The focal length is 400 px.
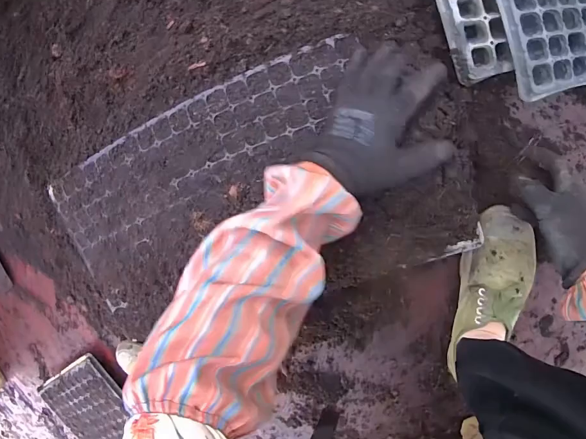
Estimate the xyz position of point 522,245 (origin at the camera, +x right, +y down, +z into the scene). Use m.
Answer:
(0.258, 0.027, 0.398)

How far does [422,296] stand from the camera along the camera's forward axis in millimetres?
483

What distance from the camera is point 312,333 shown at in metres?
0.527

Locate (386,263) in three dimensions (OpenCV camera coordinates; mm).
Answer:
(104, 48, 432)

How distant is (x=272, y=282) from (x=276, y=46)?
244 mm

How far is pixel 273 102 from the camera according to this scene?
411mm

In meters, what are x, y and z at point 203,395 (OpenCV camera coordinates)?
(-0.062, 0.114, 0.242)

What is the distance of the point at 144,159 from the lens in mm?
454

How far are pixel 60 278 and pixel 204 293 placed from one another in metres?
0.481

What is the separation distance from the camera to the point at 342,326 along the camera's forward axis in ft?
1.679

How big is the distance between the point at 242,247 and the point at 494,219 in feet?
0.910

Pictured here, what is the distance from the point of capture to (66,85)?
46.6cm

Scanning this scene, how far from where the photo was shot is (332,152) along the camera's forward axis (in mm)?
356

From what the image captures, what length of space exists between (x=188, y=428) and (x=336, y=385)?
1.208 ft

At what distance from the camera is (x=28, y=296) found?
657 millimetres

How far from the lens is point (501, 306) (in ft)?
1.283

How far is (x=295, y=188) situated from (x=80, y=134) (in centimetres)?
36.2

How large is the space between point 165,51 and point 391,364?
0.500 meters
